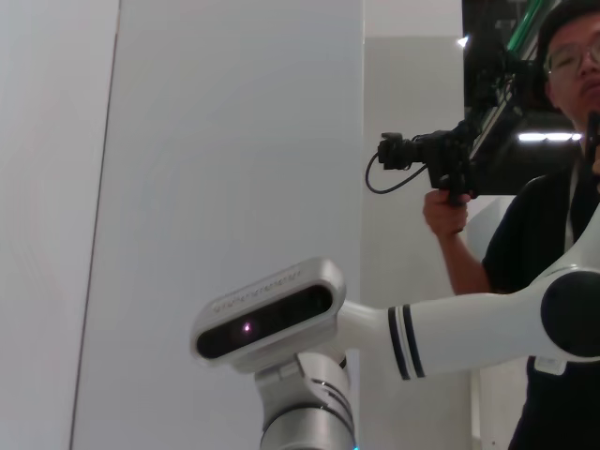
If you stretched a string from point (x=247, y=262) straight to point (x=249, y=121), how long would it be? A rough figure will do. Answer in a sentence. Measured point to point, point (x=247, y=262) and point (x=249, y=121) are 23cm apart.
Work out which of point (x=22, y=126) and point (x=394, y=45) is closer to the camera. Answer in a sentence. Comparing point (x=22, y=126) with point (x=394, y=45), the nearer to the camera is point (x=22, y=126).
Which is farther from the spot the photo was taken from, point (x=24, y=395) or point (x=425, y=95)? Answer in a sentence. Comparing point (x=425, y=95) and point (x=24, y=395), the more distant object is point (x=425, y=95).
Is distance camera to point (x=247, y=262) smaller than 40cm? no
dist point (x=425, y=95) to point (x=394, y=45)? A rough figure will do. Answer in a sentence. Point (x=425, y=95) and point (x=394, y=45) sit about 21cm from each other.
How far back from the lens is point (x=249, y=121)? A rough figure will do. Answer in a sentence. The distance between the camera and point (x=249, y=121) comes out to 92cm.
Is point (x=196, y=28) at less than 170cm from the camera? yes
